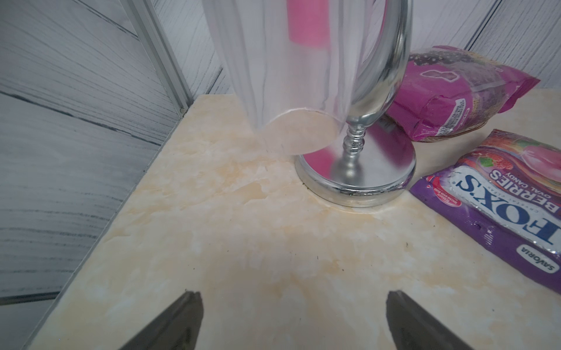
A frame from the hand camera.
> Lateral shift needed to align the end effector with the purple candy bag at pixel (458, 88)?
21.0 cm right
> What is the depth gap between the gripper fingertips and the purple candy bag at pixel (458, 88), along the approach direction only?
19.6 cm
